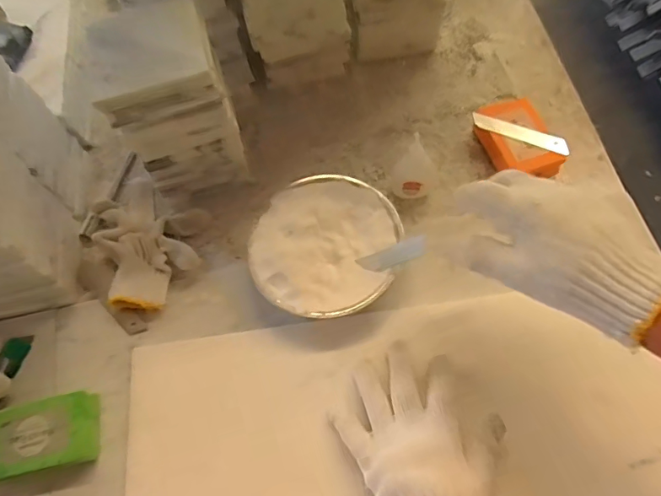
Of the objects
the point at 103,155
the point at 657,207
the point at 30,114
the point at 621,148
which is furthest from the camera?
the point at 621,148

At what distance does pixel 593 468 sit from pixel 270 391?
291mm

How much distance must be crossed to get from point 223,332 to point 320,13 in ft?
1.13

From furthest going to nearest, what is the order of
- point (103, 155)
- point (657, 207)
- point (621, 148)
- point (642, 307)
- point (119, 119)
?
1. point (621, 148)
2. point (657, 207)
3. point (103, 155)
4. point (119, 119)
5. point (642, 307)

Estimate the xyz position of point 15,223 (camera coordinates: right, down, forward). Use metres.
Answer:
(-0.287, -0.023, 0.444)

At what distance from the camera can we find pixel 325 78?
0.63 metres

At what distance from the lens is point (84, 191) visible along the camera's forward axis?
57.8cm

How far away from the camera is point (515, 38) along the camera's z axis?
24.56 inches

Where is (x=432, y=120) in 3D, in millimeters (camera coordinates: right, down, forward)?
(120, -151, 577)

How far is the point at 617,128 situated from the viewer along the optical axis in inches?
63.96

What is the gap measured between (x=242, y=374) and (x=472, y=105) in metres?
0.40

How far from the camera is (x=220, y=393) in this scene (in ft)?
1.50

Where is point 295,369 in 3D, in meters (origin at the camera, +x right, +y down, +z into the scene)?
(-0.033, 0.116, 0.466)

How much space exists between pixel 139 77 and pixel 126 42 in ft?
0.12

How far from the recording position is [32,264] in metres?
0.46

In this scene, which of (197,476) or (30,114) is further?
(30,114)

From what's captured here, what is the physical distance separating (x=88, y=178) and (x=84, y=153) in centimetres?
3.5

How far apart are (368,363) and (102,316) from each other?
0.921 ft

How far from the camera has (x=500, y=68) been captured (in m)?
0.60

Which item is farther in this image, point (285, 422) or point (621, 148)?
point (621, 148)

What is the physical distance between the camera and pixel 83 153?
596 millimetres

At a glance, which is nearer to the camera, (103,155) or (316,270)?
(316,270)

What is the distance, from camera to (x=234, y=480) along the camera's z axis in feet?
1.43
